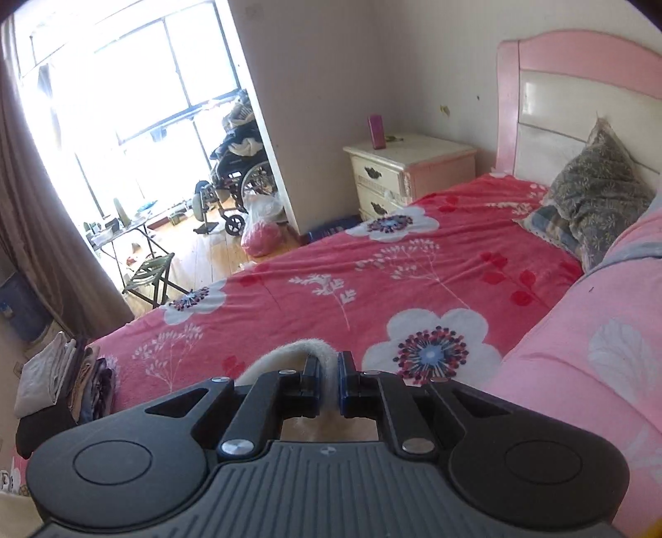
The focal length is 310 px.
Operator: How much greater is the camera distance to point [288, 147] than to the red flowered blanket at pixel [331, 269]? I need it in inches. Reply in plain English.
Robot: by 30.3 inches
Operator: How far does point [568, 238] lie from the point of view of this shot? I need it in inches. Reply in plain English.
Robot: I'd say 22.6 inches.
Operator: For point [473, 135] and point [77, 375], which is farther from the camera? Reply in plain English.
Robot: Point [473, 135] is the farther one.
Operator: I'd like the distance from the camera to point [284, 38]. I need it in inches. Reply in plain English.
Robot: Roughly 47.1 inches from the viewpoint.
